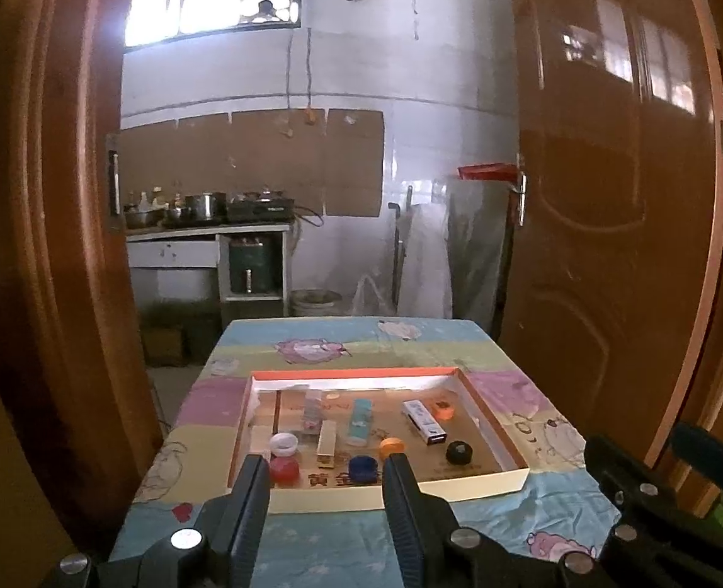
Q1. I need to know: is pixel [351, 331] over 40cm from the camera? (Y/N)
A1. Y.

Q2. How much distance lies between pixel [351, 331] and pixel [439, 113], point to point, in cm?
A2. 197.0cm.

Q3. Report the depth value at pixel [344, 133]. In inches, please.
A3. 86.3in.

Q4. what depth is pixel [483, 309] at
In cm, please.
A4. 163.1cm.

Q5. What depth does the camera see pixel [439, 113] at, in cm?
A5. 222.2cm.

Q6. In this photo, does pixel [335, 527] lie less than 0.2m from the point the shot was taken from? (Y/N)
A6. N.

